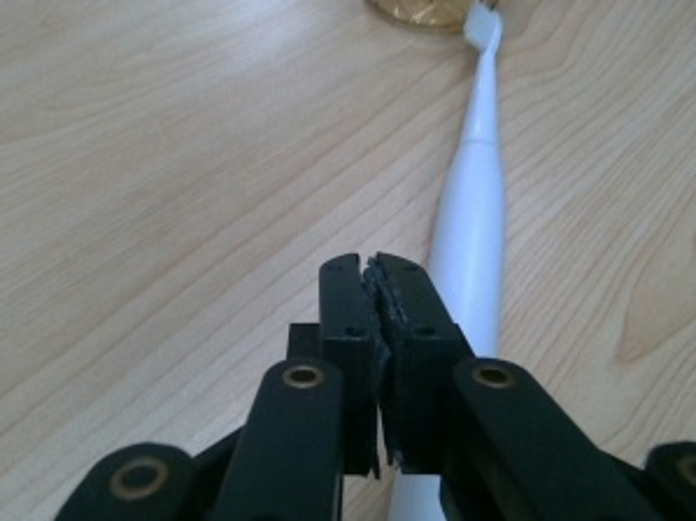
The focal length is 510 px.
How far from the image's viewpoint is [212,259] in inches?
7.29

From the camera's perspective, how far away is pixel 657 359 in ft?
0.580

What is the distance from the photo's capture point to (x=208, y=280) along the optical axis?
0.182 m

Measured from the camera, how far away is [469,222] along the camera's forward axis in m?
0.177

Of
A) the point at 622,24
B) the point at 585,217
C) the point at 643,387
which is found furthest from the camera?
the point at 622,24

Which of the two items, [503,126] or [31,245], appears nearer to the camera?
[31,245]

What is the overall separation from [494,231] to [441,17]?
0.393 feet

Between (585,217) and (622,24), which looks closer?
(585,217)

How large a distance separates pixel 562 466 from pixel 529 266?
0.468ft

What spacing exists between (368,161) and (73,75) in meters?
0.142

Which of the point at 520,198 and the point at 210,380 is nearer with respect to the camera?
the point at 210,380

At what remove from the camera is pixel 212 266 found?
0.184 meters

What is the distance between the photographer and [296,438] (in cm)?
6.0

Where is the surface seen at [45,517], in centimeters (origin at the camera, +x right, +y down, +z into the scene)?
(-9.1, 7.7, 14.4)

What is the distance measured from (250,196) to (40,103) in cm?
10.8

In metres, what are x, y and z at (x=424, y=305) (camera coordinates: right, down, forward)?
(0.013, 0.008, 0.086)

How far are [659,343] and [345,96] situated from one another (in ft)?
0.507

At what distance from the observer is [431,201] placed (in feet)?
0.660

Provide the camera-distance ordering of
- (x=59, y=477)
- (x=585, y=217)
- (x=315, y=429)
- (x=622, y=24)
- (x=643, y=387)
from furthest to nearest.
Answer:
1. (x=622, y=24)
2. (x=585, y=217)
3. (x=643, y=387)
4. (x=59, y=477)
5. (x=315, y=429)

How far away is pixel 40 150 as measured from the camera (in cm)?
20.4

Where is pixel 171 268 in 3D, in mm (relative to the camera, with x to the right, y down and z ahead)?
(-65, 3, 183)

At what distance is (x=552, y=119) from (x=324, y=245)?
11.6 centimetres

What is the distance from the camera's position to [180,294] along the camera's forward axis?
0.178m
